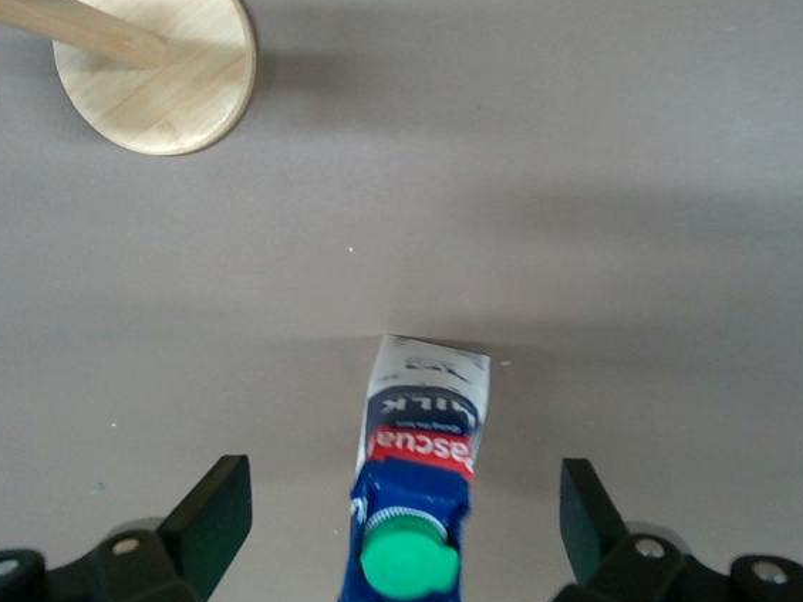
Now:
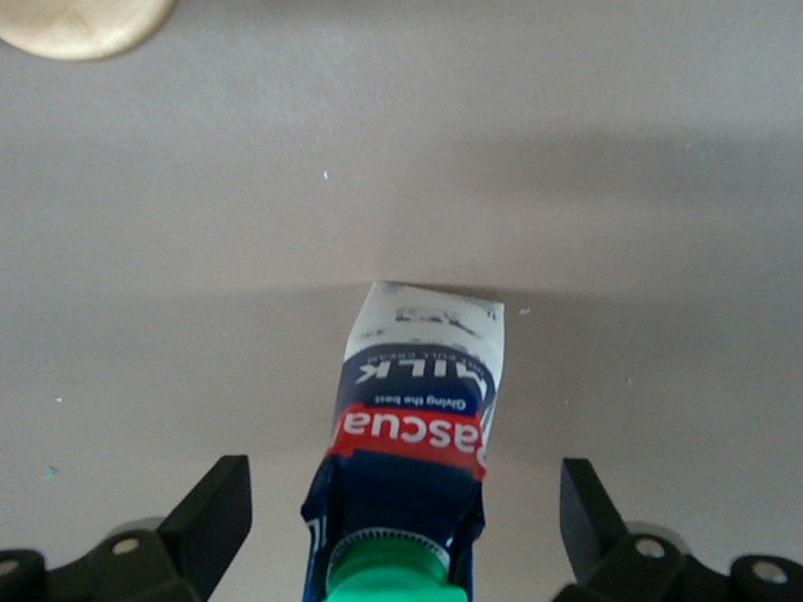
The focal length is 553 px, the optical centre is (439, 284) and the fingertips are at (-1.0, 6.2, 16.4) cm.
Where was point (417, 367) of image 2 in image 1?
[424, 402]
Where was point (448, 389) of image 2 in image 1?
[446, 418]
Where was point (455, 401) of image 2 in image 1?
[451, 426]
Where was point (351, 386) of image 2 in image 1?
[377, 415]
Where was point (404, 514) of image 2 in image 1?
[416, 499]
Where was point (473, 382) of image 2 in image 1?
[464, 414]
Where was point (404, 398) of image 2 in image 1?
[416, 423]
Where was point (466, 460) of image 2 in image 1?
[459, 467]
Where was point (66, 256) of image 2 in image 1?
[132, 304]
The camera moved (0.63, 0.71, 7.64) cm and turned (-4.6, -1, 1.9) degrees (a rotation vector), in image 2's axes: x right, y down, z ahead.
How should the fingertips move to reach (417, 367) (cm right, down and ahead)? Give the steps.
In image 1: (424, 402)
Lens distortion: small
Corrected for the turn = (424, 402) rotated by (4.6, 1, -1.9) degrees = (437, 357)
Shift in x = 437 - 417 = 20 px
Pixels from centre = 437 - 439 = -2 px
Depth = (focal length * move right - pixels from centre * move ahead) / shift = (553 * 0.63 - (-2) * 7.64) / 20 = (348.39 - (-15.28)) / 20 = 363.67 / 20 = 18.2 cm
Right of the camera = (x - centre x) * depth / focal length = (417 - 439) * 18.2 / 553 = -0.7 cm
Down from the camera = (y - centre y) * depth / focal length = (367 - 284) * 18.2 / 553 = 2.7 cm
From the fingertips = (right, down, depth) - fingertips = (-0.7, 2.7, 18.2) - (-1.0, 6.2, 16.4) = (0.3, -3.5, 1.8) cm
Between the fingers? no
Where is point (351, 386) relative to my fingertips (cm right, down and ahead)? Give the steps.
In image 1: (377, 415)
Lens distortion: small
Corrected for the turn = (377, 415) rotated by (4.6, 1, -1.9) degrees = (391, 370)
Shift in x = 391 - 351 = 40 px
Pixels from centre = 391 - 439 = -48 px
Depth = (focal length * move right - pixels from centre * move ahead) / shift = (553 * 0.63 - (-48) * 7.64) / 40 = (348.39 - (-366.72)) / 40 = 715.11 / 40 = 17.9 cm
Right of the camera = (x - centre x) * depth / focal length = (351 - 439) * 17.9 / 553 = -2.8 cm
Down from the camera = (y - centre y) * depth / focal length = (386 - 284) * 17.9 / 553 = 3.3 cm
From the fingertips = (right, down, depth) - fingertips = (-2.8, 3.3, 17.9) - (-1.0, 6.2, 16.4) = (-1.8, -2.9, 1.5) cm
Between the fingers? no
